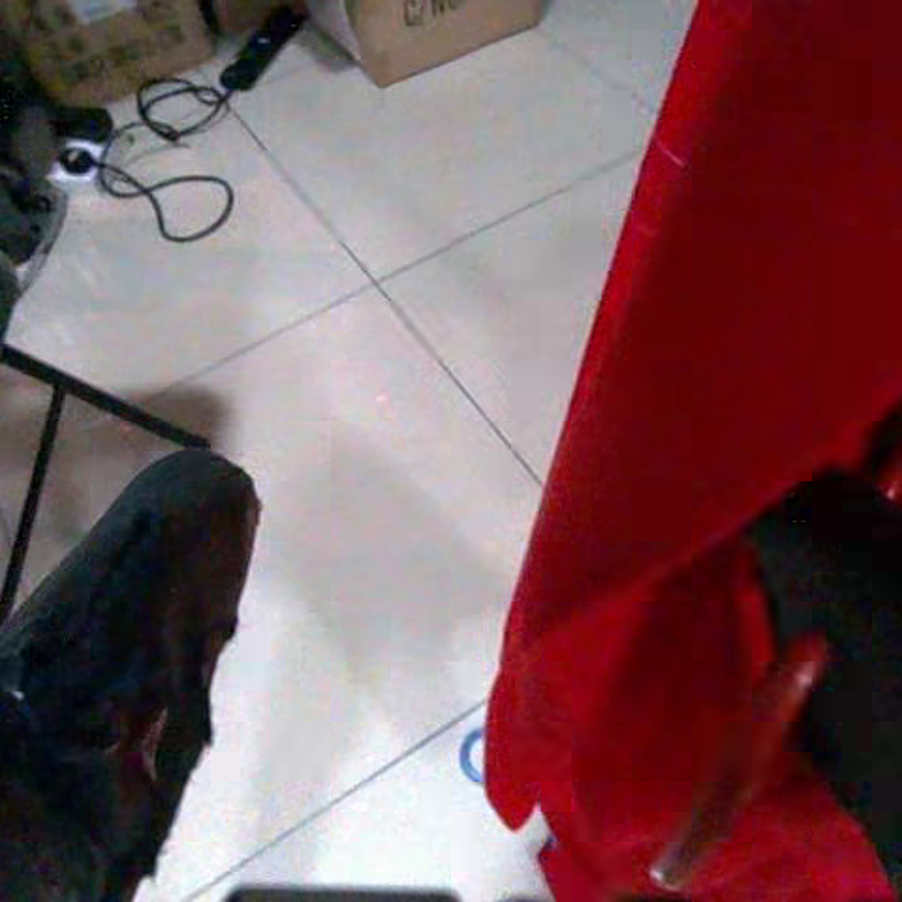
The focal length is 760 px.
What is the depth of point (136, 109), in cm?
126.7
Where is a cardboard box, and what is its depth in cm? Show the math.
Pixel: (89, 51)
Edge pixels: (23, 52), (211, 52)
Size in pixels = 211 − 23 = 188 px
Real size ≈ 29.2 cm
Distance from the camera = focal length × real size ÷ size in pixels = 760 × 29.2 ÷ 188 = 118.0 cm
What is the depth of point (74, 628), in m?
0.063
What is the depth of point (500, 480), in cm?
85.7
